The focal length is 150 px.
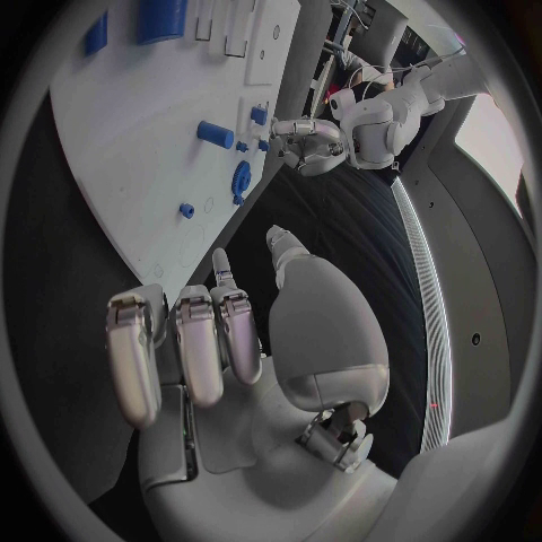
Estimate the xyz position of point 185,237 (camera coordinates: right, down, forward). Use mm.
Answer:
(-116, -38, 202)

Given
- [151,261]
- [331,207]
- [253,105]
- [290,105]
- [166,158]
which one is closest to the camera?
[166,158]

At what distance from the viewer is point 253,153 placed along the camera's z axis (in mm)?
304

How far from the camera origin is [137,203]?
0.309 ft

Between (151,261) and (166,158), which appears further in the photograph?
(151,261)

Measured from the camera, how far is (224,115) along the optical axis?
6.01 inches

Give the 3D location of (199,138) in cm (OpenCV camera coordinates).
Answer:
(-7.1, -11.2, 13.0)

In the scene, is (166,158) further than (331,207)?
No

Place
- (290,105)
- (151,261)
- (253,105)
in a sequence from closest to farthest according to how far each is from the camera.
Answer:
(151,261)
(253,105)
(290,105)

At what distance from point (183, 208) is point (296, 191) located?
3.433 ft

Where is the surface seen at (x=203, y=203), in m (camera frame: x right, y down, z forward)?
(-0.092, -0.079, 0.208)

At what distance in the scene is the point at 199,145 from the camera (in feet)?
0.45

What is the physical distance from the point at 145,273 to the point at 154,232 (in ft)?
0.12

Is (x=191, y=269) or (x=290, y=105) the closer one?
(x=191, y=269)

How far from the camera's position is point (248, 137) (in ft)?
0.82

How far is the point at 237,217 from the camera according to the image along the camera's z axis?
428mm

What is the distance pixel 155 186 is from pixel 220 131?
0.07 meters

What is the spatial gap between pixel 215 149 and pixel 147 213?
11.1 cm

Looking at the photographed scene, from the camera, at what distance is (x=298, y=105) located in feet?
1.52

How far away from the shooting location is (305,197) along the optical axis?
3.501 ft

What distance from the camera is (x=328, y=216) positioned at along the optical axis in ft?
3.47

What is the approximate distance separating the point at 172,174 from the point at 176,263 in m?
0.12

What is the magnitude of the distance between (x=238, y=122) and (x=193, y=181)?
0.374ft
